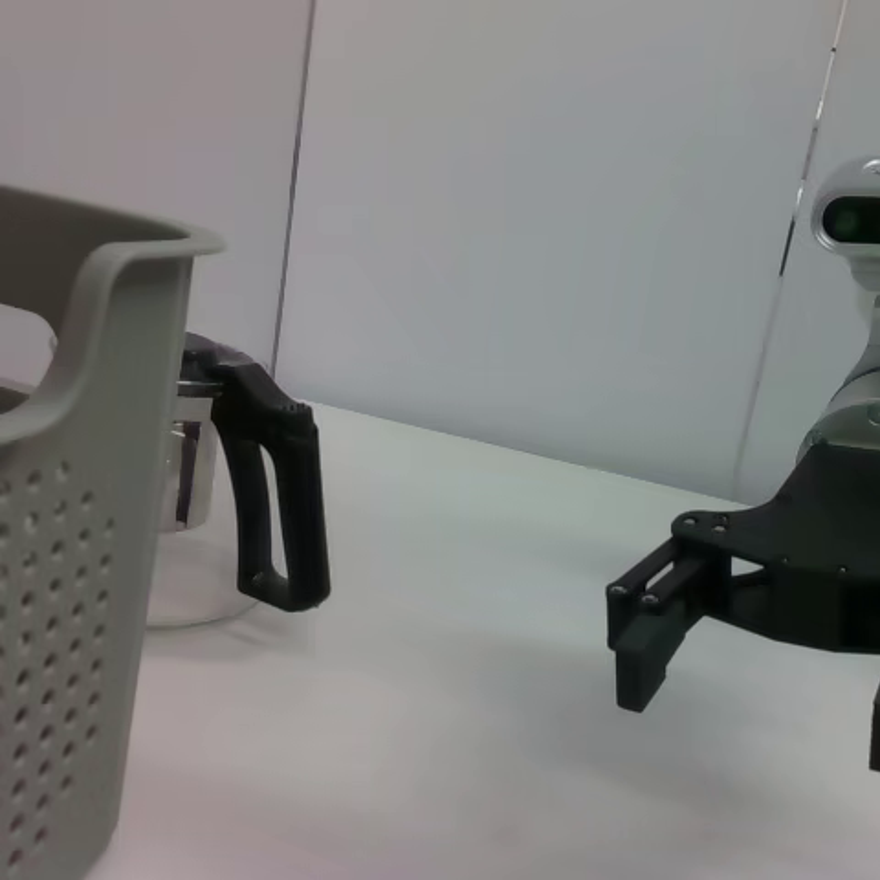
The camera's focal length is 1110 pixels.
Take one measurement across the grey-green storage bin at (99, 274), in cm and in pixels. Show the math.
Physical span ~ 18.8 cm
Edges: (109, 840), (110, 211)
Span in the image = sqrt((110 - 109)**2 + (840 - 211)**2) = 629 px
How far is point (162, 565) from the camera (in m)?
0.547
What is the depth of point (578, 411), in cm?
89.3
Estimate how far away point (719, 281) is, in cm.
84.6
